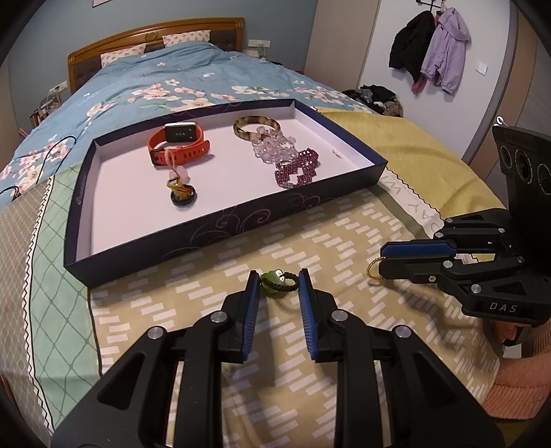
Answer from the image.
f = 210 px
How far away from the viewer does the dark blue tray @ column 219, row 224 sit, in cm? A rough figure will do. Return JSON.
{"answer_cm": 13}
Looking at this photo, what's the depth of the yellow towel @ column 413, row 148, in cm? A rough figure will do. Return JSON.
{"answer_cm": 32}
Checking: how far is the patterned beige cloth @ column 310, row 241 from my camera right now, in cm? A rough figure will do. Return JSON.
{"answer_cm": 16}
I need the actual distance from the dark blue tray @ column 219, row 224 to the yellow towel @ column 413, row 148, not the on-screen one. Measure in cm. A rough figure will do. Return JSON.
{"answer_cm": 37}
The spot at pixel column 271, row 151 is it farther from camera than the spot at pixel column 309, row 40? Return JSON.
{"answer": false}
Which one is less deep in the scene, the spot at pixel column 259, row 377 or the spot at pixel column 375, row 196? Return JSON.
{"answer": "spot at pixel column 259, row 377"}
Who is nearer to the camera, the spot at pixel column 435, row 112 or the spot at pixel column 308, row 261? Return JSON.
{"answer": "spot at pixel column 308, row 261"}
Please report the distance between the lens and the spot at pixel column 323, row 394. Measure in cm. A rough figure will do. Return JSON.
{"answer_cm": 9}
